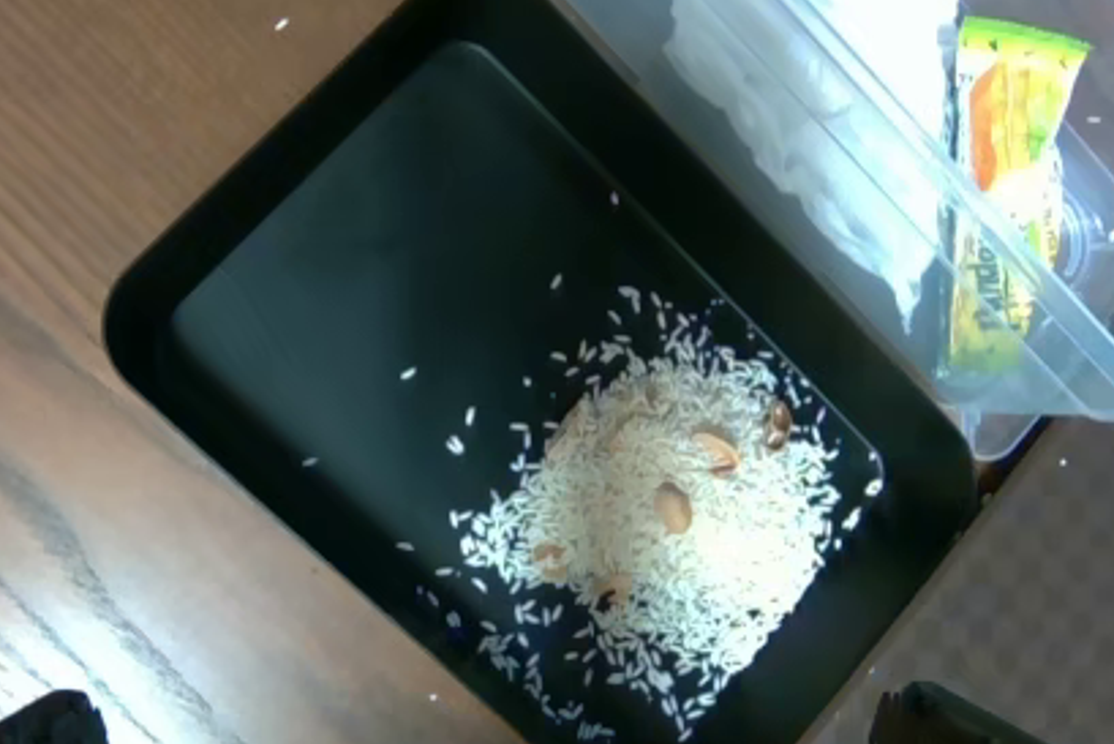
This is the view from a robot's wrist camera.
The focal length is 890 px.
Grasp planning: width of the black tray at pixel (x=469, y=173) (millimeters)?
195

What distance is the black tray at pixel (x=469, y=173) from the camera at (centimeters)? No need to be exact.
33

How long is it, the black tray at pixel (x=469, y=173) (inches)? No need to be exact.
11

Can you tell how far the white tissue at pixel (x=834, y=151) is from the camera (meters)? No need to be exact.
0.31

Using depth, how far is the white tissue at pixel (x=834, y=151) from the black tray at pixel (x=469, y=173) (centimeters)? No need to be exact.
13

